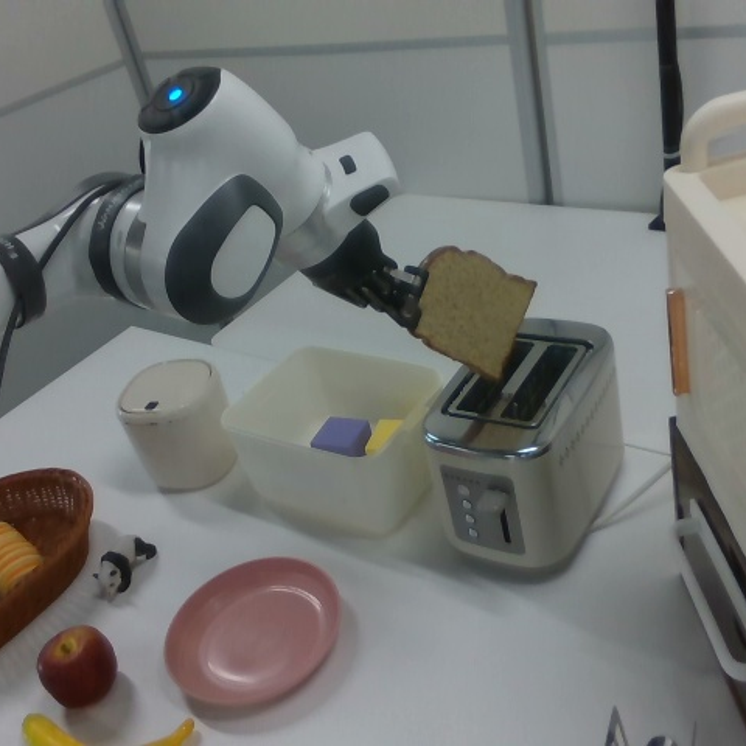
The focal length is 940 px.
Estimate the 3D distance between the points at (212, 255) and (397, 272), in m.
0.228
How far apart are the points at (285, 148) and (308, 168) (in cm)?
3.6
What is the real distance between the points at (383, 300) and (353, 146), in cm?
15.7
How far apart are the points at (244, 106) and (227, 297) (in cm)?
13.7
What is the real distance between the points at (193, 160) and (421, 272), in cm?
25.9
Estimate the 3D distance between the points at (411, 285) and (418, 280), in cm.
0.8
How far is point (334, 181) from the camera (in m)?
0.763
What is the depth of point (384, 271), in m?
0.845
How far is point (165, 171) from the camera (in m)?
0.668
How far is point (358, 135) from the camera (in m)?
0.789
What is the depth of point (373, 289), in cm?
86.4
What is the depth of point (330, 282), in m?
0.823
